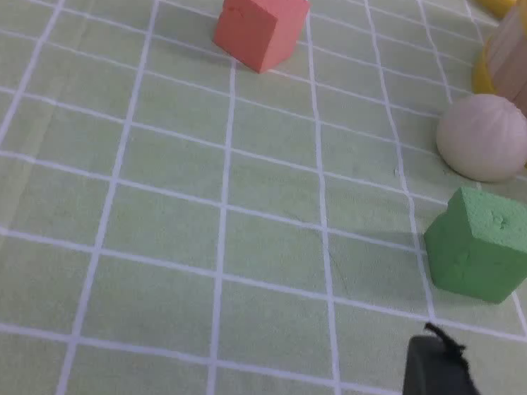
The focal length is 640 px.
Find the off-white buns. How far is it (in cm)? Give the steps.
Location: (482, 138)
Edges: (483, 94), (483, 181)
Apparent span = 181 − 94 = 87 px
Real span ≈ 4.8 cm
Depth = focal length × real span / apparent span = 640 × 4.8 / 87 = 35.3 cm
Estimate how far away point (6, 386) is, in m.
0.195
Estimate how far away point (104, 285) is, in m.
0.231
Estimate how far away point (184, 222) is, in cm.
26.4
